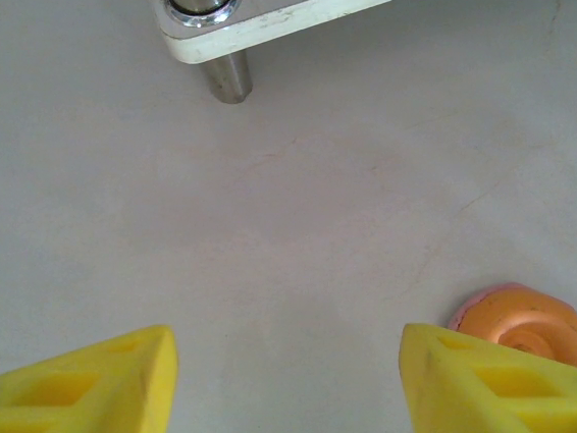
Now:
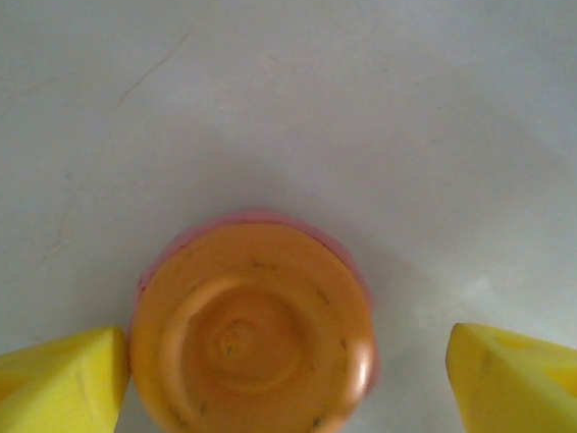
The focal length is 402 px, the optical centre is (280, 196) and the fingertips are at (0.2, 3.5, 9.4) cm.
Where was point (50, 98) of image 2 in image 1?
[421, 205]
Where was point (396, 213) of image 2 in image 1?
out of view
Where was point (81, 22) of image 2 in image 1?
[441, 171]
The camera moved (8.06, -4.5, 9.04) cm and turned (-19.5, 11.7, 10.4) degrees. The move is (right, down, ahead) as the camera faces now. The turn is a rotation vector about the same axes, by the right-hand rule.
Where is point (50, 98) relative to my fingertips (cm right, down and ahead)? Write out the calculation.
Same point in image 1: (421, 205)
Lens distortion: small
Without the rotation = (421, 205) rotated by (19.5, -11.7, -10.4) degrees = (326, 48)
Disparity in x = 326 - 50 = 276 px
Pixels from centre = 326 - 280 = 46 px
Depth = (focal length * move right - pixels from centre * move ahead) / disparity = (402 * 8.06 - 46 * 9.04) / 276 = (3240.12 - 415.84) / 276 = 2824.28 / 276 = 10.2 cm
Right of the camera = (x - centre x) * depth / focal length = (50 - 280) * 10.2 / 402 = -5.8 cm
Down from the camera = (y - centre y) * depth / focal length = (98 - 196) * 10.2 / 402 = -2.5 cm
Offset = (right, down, depth) - fingertips = (-5.8, -2.5, 10.2) - (0.2, 3.5, 9.4) = (-6.0, -6.0, 0.8) cm
Between the fingers? no
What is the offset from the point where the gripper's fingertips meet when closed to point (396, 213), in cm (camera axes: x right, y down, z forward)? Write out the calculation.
Same point in image 1: out of view, so can't triangulate
Depth by eye ~ 11.2 cm
Right of the camera = (x - centre x) * depth / focal length = (396 - 280) * 11.2 / 402 = 3.2 cm
Down from the camera = (y - centre y) * depth / focal length = (213 - 196) * 11.2 / 402 = 0.5 cm
Offset = (right, down, depth) - fingertips = (3.2, 0.5, 11.2) - (0.2, 3.5, 9.4) = (3.0, -3.0, 1.8) cm
Between the fingers? no
